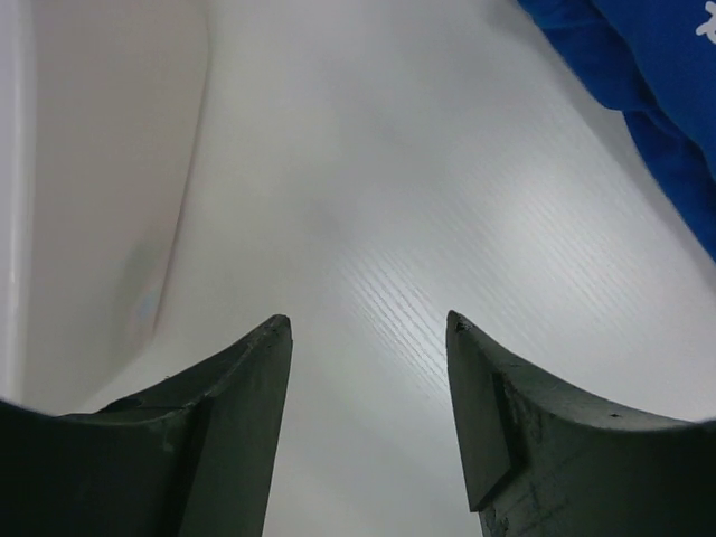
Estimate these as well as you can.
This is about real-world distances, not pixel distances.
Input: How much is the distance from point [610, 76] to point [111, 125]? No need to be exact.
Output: Approx. 227 millimetres.
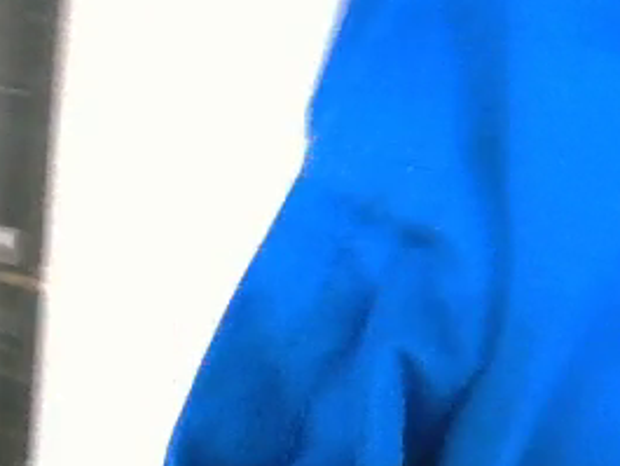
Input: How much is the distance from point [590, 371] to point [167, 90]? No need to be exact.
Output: Approx. 78 millimetres.
